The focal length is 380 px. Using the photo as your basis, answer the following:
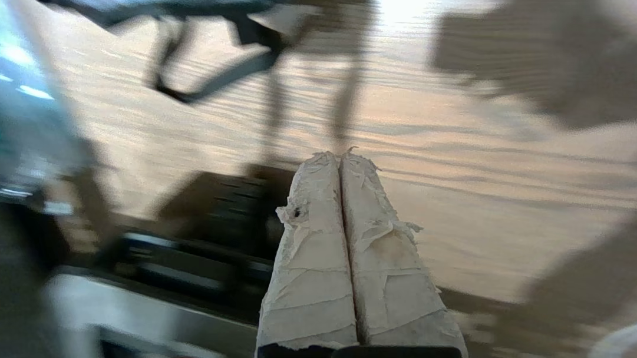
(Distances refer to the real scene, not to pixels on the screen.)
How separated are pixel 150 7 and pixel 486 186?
0.41 m

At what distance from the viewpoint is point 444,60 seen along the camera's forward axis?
41.2cm

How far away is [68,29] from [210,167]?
0.29 m

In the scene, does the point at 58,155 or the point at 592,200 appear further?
the point at 58,155

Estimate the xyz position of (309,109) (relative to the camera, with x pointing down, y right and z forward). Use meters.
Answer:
(-0.089, -0.013, 0.495)

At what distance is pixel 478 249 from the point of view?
536 millimetres

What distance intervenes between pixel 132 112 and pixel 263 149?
0.752 feet

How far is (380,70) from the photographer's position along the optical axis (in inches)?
17.24

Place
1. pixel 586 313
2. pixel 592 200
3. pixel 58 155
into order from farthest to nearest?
pixel 58 155 > pixel 586 313 > pixel 592 200

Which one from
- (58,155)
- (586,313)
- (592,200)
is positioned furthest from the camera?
(58,155)

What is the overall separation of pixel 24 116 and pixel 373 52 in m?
0.55

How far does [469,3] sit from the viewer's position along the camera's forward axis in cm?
37.5

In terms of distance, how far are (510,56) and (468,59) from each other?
3.9 cm

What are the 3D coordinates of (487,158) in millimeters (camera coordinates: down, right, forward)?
(-24, 199, 458)

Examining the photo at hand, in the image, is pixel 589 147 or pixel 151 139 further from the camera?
pixel 151 139

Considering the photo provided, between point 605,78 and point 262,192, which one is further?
point 262,192

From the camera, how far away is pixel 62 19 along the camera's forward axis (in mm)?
534

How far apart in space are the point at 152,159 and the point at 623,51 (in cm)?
64.3

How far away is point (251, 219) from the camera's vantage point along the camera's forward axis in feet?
1.63

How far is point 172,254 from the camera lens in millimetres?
423

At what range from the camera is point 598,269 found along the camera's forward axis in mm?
493

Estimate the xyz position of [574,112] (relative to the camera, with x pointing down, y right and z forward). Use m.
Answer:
(-0.068, 0.265, 0.401)

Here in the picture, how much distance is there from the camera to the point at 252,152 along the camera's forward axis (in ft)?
1.85
